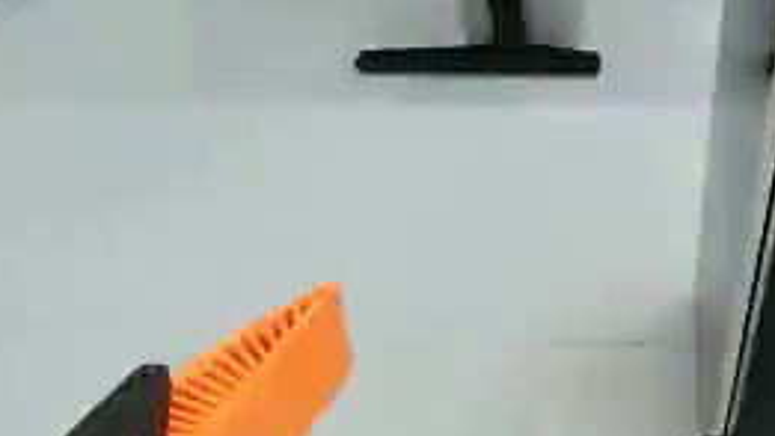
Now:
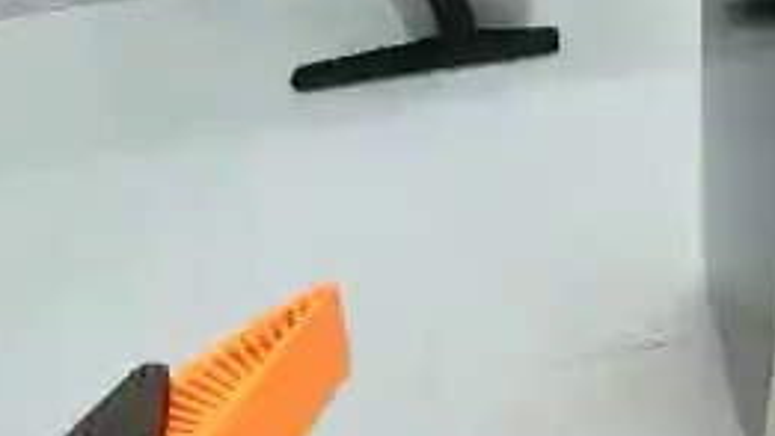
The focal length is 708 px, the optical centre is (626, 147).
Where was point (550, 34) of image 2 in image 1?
[594, 57]
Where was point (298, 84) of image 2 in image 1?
[361, 66]
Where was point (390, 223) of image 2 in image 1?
[419, 198]
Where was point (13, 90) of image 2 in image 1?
[111, 32]
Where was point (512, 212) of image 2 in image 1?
[529, 206]
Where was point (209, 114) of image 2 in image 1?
[277, 79]
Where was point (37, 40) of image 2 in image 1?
out of view
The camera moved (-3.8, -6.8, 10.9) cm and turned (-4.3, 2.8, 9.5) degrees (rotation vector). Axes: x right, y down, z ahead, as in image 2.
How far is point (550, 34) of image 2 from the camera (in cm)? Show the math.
Same point in image 1: (594, 57)
Lens distortion: small
With the camera's turn undone = (594, 57) rotated by (4.3, -2.8, -9.5) degrees = (540, 12)
Shift in y = 12 - 34 = -22 px
Pixels from centre = 12 - 147 = -135 px
Depth = (focal length * move down - pixels from centre * move ahead) / shift = (708 * (-6.8) - (-135) * 10.9) / (-22) = (-4814.4 - (-1471.5)) / (-22) = -3342.9 / (-22) = 152.0 cm
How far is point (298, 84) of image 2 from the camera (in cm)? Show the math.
Same point in image 1: (361, 66)
Lens distortion: small
With the camera's turn undone = (361, 66) rotated by (4.3, -2.8, -9.5) degrees = (304, 59)
Shift in y = 59 - 84 = -25 px
Pixels from centre = 59 - 147 = -88 px
Depth = (focal length * move down - pixels from centre * move ahead) / shift = (708 * (-6.8) - (-88) * 10.9) / (-25) = (-4814.4 - (-959.2)) / (-25) = -3855.2 / (-25) = 154.2 cm
